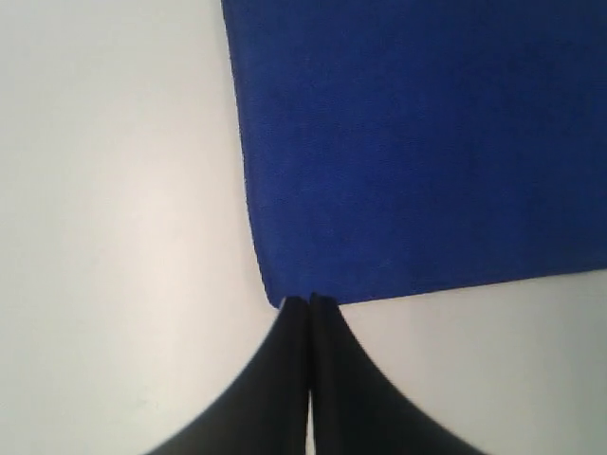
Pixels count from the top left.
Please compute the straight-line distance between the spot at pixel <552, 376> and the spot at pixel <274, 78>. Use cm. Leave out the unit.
23.0
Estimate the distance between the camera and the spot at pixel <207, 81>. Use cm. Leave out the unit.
27.8
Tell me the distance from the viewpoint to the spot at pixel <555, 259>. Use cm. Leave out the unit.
26.4
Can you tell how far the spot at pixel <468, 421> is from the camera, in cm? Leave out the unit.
26.2
